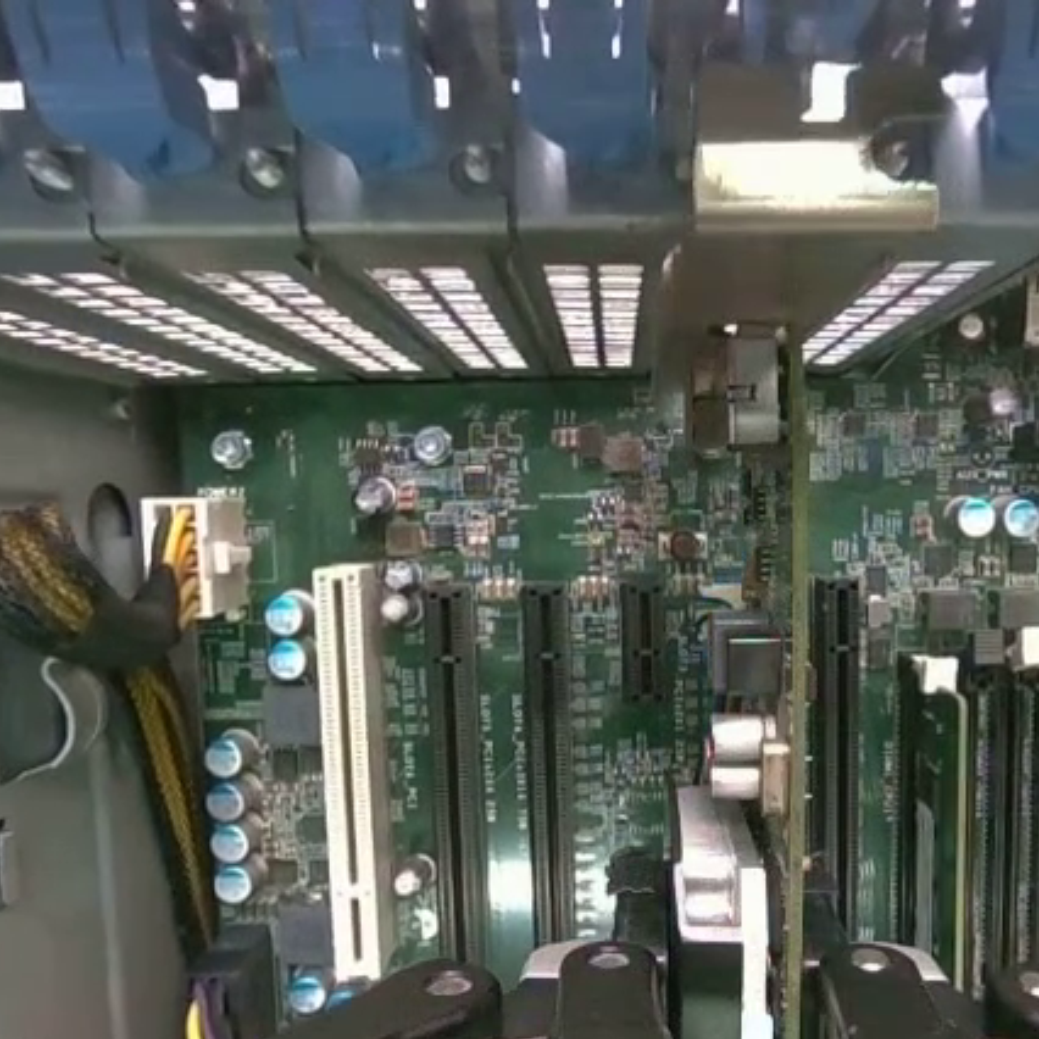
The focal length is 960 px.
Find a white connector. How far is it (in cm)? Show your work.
Location: (347, 591)
Edge pixels: (326, 773), (387, 770)
Size in the image = sqrt((387 - 326)**2 + (773 - 770)**2) = 61 px
Real size ~ 1.3 cm
Distance from the camera = focal length * real size / size in the image = 960 * 1.3 / 61 = 20.5 cm
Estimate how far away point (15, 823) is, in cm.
15.5
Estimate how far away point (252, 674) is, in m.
0.206
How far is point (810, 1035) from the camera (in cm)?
11.4
